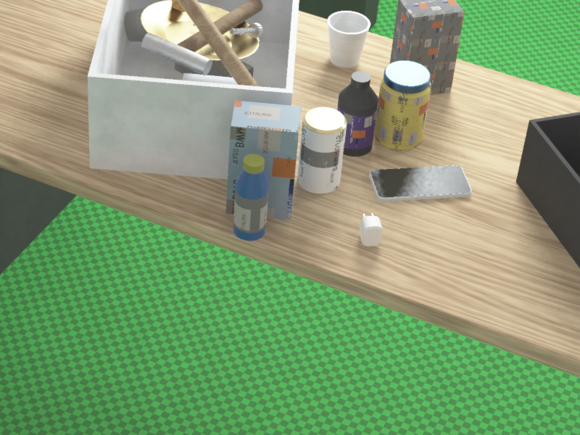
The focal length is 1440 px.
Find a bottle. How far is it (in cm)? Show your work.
Pixel: (358, 114)
Endpoints: (351, 156), (361, 72)
Apparent span = sqrt((361 - 351)^2 + (156 - 72)^2) = 85 px
Actual span: about 13.9 cm
Depth = focal length * actual span / apparent span = 1440 * 13.9 / 85 = 235.5 cm
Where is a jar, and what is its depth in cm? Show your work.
Pixel: (402, 105)
Endpoints: (395, 149), (409, 62)
Apparent span = sqrt((409 - 395)^2 + (149 - 62)^2) = 88 px
Actual span: about 14.0 cm
Depth = focal length * actual span / apparent span = 1440 * 14.0 / 88 = 229.1 cm
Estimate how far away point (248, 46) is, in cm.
231.7
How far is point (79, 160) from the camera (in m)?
2.222
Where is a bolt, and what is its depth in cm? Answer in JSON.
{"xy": [249, 30], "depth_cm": 231.3}
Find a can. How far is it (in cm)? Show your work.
Pixel: (321, 150)
Endpoints: (317, 194), (326, 107)
Apparent span = sqrt((326 - 317)^2 + (194 - 107)^2) = 87 px
Actual span: about 13.3 cm
Depth = focal length * actual span / apparent span = 1440 * 13.3 / 87 = 220.1 cm
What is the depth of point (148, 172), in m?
2.209
